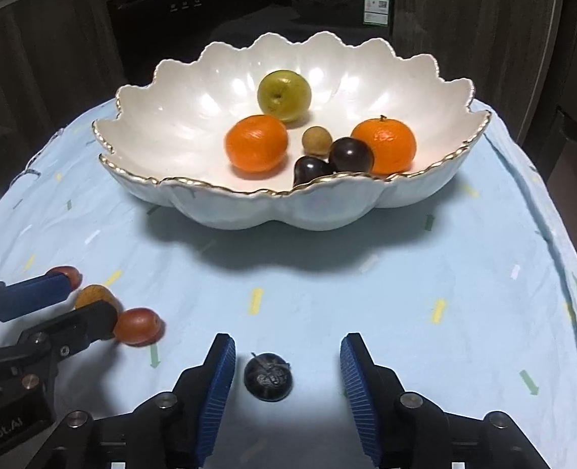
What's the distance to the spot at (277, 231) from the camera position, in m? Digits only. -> 0.19
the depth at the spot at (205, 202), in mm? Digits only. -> 129
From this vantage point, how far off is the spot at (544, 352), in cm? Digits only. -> 12
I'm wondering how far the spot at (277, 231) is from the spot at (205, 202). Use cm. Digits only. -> 7
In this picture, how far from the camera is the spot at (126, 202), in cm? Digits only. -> 22
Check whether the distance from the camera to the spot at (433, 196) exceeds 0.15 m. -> yes
